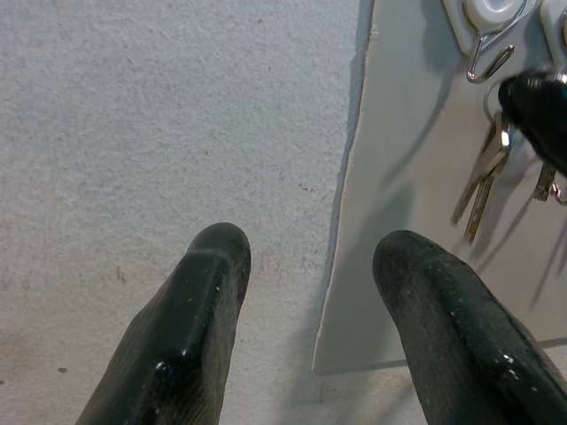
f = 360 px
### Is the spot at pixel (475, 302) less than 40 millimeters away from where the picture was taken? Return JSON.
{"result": false}

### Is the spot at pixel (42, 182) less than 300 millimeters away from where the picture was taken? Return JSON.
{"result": true}

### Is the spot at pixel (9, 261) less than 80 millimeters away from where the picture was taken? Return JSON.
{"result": false}

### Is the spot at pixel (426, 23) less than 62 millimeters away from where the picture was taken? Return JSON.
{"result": false}

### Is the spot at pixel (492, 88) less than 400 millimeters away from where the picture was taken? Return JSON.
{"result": true}

